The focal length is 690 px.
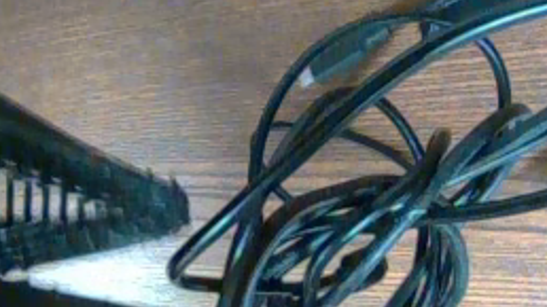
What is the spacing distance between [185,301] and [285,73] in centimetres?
13.0

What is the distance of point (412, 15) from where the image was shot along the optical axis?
0.850ft

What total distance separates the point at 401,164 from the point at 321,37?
0.060 metres

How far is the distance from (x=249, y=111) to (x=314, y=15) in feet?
0.168

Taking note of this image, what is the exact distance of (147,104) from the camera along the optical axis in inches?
12.78

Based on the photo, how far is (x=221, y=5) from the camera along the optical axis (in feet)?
0.970

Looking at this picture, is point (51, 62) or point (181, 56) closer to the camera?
point (181, 56)

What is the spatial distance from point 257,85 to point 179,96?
0.134ft

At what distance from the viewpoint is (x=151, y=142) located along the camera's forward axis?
1.078ft

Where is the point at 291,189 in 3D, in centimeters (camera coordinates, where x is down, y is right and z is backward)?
(1.6, 0.7, -30.2)

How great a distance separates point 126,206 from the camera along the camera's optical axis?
0.182 meters

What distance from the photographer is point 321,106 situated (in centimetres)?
28.3

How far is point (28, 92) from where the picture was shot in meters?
0.355

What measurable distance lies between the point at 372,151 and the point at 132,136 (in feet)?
0.393

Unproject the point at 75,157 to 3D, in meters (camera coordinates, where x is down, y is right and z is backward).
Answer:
(0.001, -0.051, -0.173)

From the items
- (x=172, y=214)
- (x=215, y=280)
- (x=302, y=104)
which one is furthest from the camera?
(x=215, y=280)

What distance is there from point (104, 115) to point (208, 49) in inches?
2.75

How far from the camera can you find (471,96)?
26.1 centimetres

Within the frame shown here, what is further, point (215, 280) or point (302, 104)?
point (215, 280)

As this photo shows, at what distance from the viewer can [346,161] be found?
289mm

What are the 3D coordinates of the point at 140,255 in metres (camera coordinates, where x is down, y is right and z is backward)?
(0.052, -0.068, -0.348)

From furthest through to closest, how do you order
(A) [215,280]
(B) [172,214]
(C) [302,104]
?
(A) [215,280] > (C) [302,104] > (B) [172,214]
